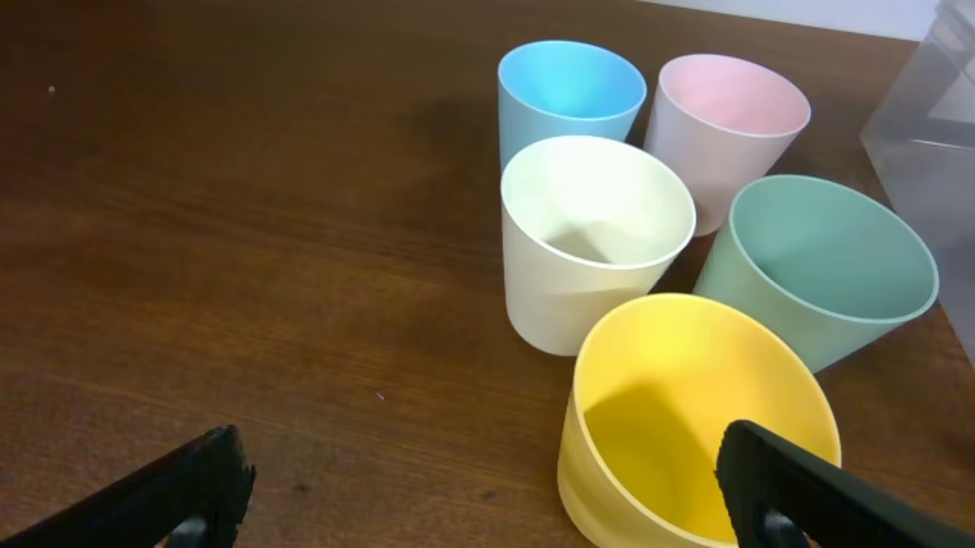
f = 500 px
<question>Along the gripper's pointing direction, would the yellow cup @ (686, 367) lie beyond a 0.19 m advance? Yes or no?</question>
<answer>No</answer>
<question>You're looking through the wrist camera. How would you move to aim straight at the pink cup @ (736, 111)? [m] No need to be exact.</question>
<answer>0.14 right; 0.03 up</answer>
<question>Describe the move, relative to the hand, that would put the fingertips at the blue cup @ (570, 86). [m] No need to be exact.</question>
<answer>0.05 right; 0.04 up; 0.23 forward</answer>
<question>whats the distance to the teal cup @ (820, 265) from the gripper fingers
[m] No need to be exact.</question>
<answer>0.21</answer>
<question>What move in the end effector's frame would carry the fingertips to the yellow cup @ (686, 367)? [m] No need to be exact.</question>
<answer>0.07 right; 0.04 down; 0.08 forward</answer>
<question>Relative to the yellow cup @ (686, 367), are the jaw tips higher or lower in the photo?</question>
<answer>Lower</answer>
